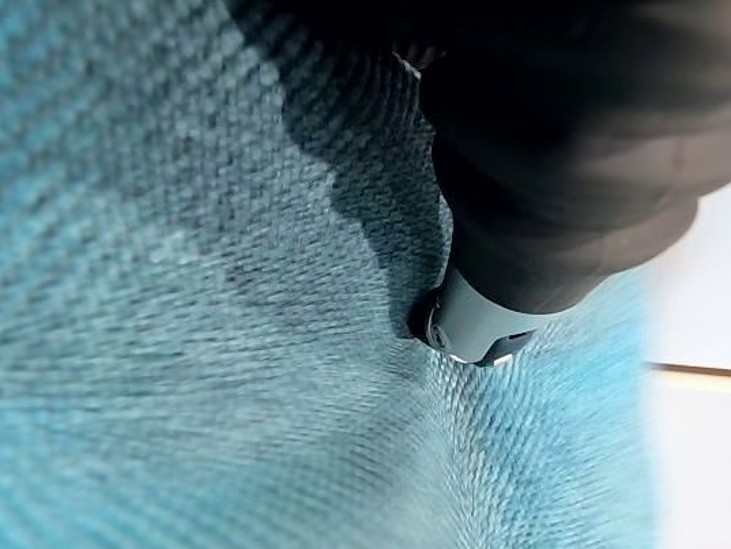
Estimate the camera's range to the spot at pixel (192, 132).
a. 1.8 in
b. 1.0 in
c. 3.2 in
c. 3.2 in
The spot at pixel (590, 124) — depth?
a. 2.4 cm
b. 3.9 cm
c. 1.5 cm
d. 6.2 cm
d. 6.2 cm
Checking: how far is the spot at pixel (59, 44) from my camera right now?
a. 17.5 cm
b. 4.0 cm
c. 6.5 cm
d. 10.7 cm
c. 6.5 cm
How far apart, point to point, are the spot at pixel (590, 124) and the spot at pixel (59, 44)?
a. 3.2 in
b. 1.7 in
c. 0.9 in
a. 3.2 in
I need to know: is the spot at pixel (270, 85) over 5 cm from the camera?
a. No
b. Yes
b. Yes
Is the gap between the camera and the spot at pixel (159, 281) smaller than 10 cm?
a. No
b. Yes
b. Yes
